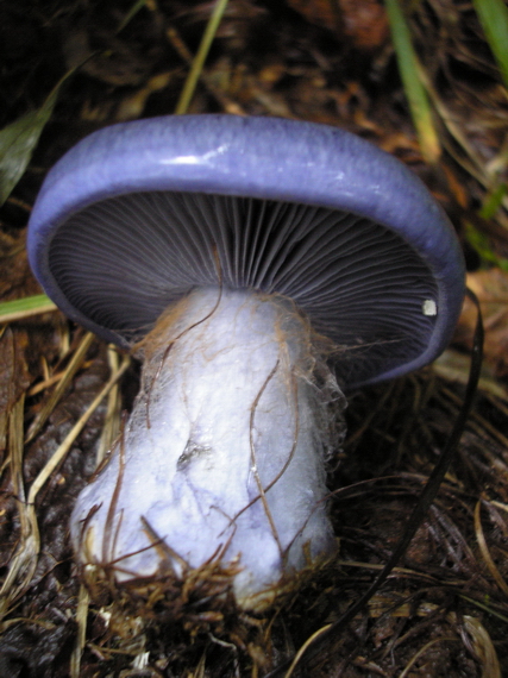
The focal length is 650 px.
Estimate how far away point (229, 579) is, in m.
0.10
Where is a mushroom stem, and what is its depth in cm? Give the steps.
Pixel: (219, 450)
Edge pixels: (174, 573), (271, 297)
Size in pixels = √((271 − 174)² + (573 − 297)²) = 293 px
Real size ≈ 4.9 cm
Distance = focal length × real size ÷ size in pixels = 650 × 4.9 ÷ 293 = 10.9 cm
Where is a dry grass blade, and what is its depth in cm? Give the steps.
Pixel: (74, 434)
Edge pixels: (27, 501), (127, 356)
Size in pixels = √((127 − 27)² + (501 − 356)²) = 176 px
Real size ≈ 3.5 cm
Distance = focal length × real size ÷ size in pixels = 650 × 3.5 ÷ 176 = 12.9 cm
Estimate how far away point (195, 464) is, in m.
0.11
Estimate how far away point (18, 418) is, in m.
0.13
